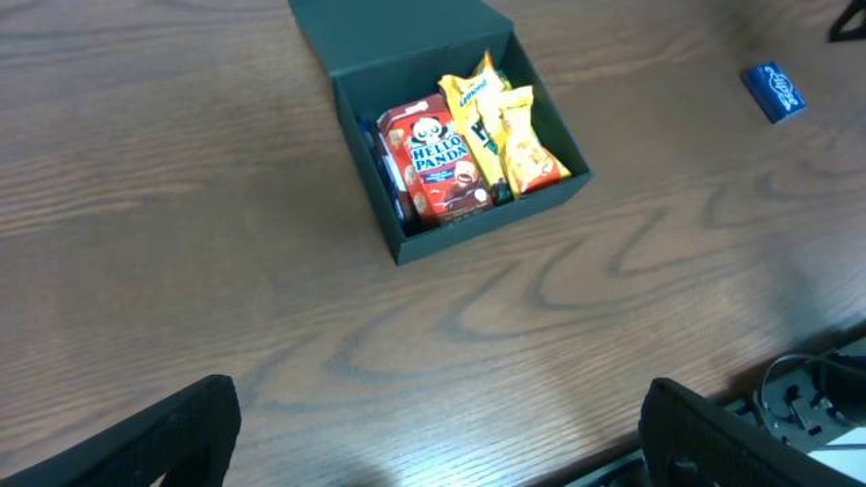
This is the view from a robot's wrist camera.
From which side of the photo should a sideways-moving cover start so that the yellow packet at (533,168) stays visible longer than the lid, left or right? left
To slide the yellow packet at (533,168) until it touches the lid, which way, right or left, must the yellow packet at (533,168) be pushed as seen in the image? left
